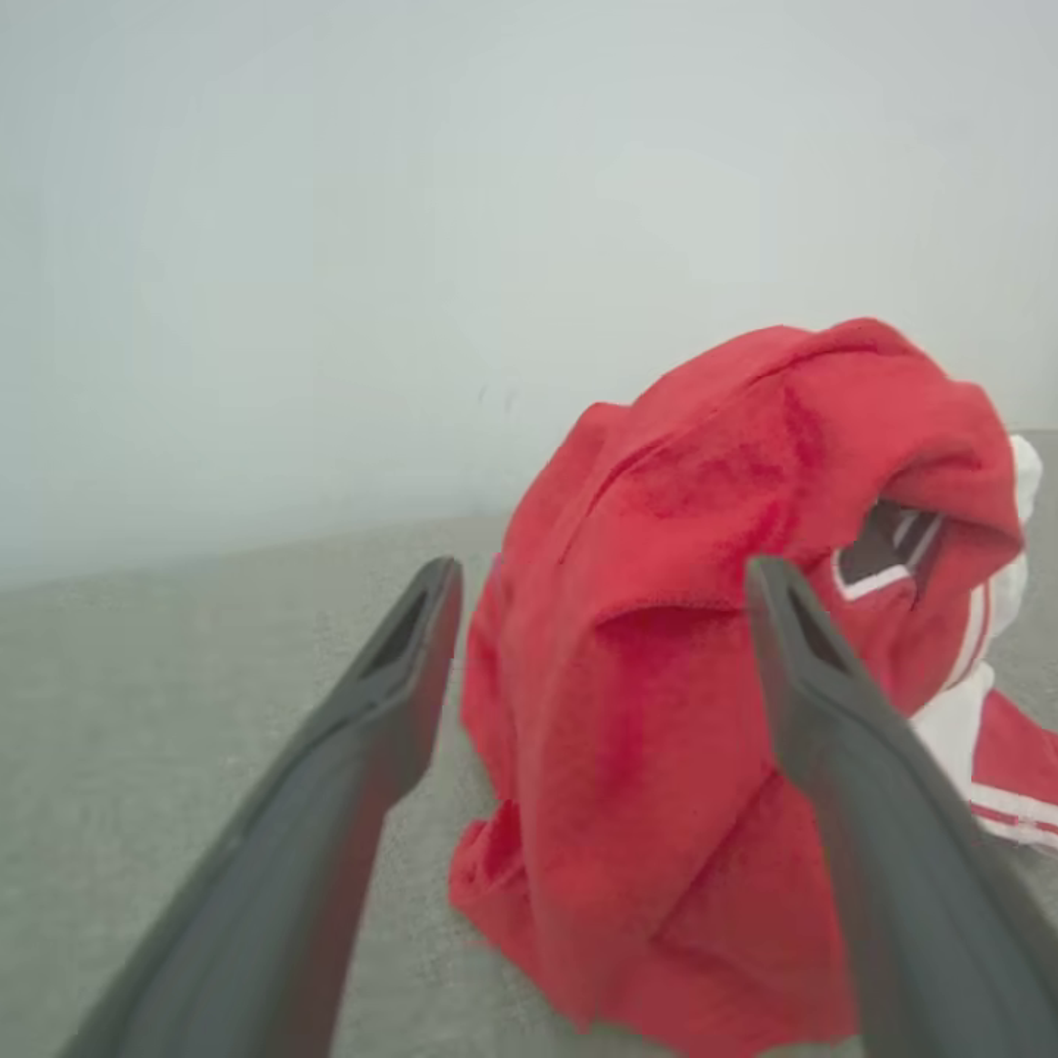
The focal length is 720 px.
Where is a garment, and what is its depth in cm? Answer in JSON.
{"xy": [637, 872], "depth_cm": 15.1}
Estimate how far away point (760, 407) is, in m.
0.156
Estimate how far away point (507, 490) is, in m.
0.593
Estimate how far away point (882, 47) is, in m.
0.502
